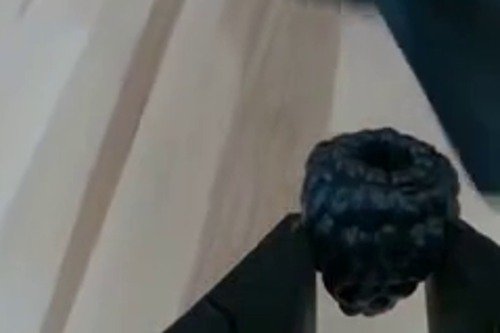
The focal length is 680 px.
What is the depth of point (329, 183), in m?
0.093
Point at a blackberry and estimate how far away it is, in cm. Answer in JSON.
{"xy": [377, 216], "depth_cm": 8.8}
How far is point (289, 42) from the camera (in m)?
0.359
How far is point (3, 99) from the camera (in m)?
0.331
